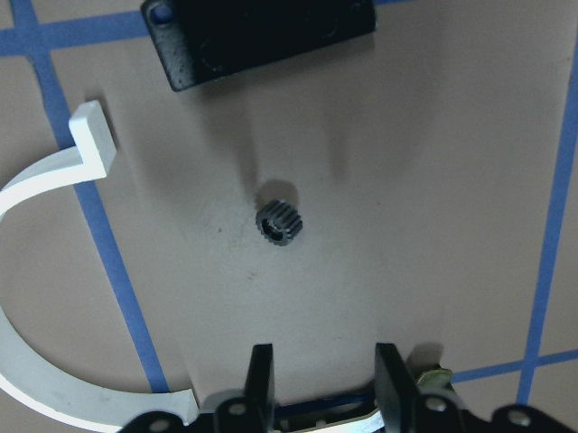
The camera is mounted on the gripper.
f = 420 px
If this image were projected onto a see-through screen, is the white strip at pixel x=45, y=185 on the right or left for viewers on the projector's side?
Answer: Left.
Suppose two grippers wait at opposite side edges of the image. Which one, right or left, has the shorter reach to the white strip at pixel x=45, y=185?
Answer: Left.
